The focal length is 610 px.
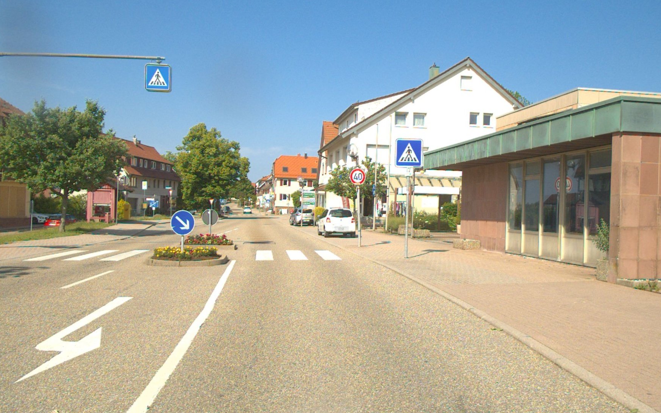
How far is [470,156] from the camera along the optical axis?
19761mm

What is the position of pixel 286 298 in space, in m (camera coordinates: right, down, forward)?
(-0.75, 1.47, 10.36)

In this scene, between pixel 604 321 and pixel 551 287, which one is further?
pixel 551 287

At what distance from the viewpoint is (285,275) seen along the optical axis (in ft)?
44.7

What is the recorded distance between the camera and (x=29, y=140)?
91.5ft

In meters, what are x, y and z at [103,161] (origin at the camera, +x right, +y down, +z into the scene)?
(-10.73, -2.04, 29.12)

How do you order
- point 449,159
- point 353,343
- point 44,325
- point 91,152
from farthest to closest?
point 91,152 > point 449,159 > point 44,325 > point 353,343

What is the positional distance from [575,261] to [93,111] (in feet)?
79.1

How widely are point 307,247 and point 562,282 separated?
42.8 ft

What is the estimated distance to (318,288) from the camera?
1151cm

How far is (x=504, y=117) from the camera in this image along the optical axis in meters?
41.0

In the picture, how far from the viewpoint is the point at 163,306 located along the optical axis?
937 centimetres

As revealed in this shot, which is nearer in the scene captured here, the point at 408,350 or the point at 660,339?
the point at 408,350

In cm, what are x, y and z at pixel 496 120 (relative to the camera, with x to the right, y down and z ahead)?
(1152, -570, 4231)

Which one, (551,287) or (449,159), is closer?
(551,287)

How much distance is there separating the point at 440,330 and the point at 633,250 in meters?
6.36

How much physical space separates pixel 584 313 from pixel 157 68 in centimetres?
1607

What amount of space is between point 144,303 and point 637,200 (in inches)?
371

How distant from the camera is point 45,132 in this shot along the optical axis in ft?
92.9

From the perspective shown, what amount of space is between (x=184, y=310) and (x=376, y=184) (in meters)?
32.3

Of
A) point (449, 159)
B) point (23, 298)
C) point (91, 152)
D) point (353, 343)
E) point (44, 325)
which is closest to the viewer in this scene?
point (353, 343)

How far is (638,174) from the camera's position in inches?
473

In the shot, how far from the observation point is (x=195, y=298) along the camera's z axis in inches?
404
